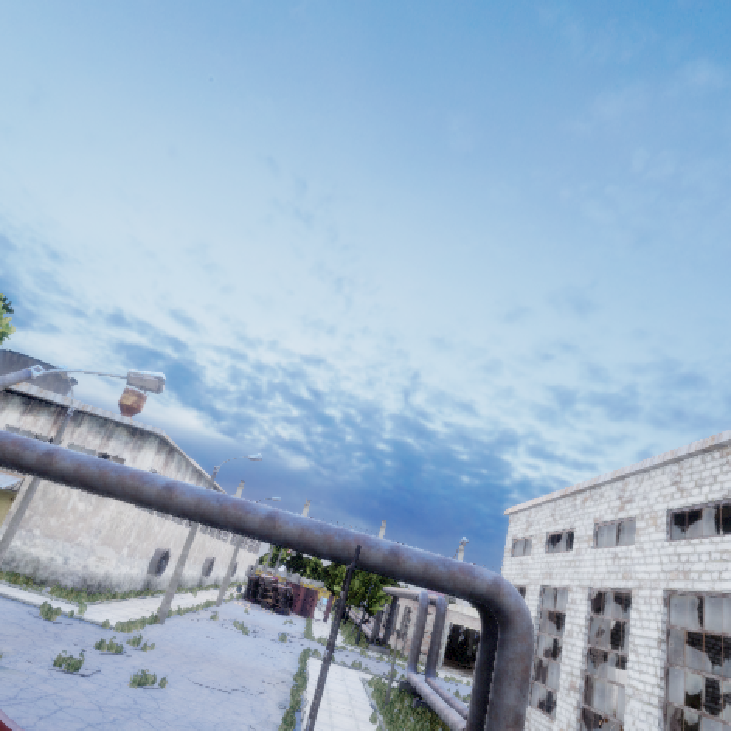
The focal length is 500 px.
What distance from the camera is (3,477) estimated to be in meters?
27.8

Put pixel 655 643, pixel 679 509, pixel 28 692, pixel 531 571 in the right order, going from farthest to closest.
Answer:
pixel 531 571
pixel 679 509
pixel 655 643
pixel 28 692

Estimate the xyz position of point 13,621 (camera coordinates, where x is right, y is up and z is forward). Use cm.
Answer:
(-1326, -971, 1758)

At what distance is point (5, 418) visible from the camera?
29.8 metres

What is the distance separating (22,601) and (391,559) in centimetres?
2158

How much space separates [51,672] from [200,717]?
14.8ft

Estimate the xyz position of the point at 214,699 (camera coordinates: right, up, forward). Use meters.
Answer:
(-4.96, -11.02, 15.41)

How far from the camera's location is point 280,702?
17.1 meters

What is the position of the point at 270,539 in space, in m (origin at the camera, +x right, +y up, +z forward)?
(-1.66, -3.07, 8.38)

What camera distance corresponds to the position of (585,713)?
59.2 feet

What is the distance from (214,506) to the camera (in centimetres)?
836

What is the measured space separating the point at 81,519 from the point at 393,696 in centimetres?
1998

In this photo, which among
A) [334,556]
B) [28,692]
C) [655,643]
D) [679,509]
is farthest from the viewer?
[679,509]

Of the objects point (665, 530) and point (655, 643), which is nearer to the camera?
point (655, 643)

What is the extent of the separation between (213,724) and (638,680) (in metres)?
12.9

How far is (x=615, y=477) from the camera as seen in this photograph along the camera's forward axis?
19.5 m

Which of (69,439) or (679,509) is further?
(69,439)

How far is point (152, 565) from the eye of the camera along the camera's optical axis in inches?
1357

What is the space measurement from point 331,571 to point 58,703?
6362 centimetres

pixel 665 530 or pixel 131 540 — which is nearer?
pixel 665 530

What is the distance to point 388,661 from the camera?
36829 millimetres

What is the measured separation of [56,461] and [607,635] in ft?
100

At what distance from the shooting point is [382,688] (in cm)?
2471
